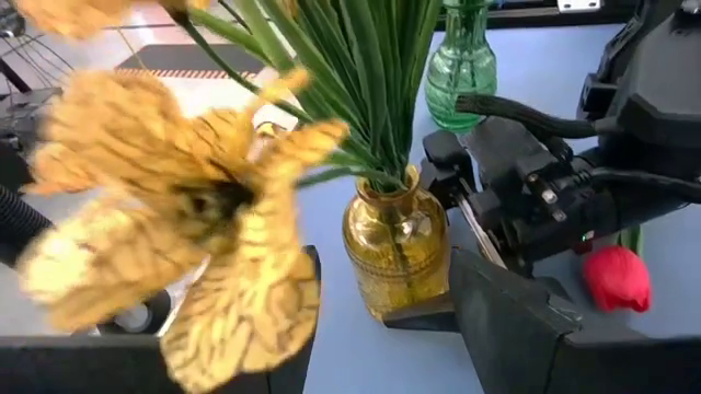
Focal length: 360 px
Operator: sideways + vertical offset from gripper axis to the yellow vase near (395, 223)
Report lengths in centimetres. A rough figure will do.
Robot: 1 centimetre to the right; 2 centimetres down
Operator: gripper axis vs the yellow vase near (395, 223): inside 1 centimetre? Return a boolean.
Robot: false
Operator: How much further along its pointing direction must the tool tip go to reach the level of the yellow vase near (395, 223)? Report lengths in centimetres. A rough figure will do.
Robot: 8 centimetres
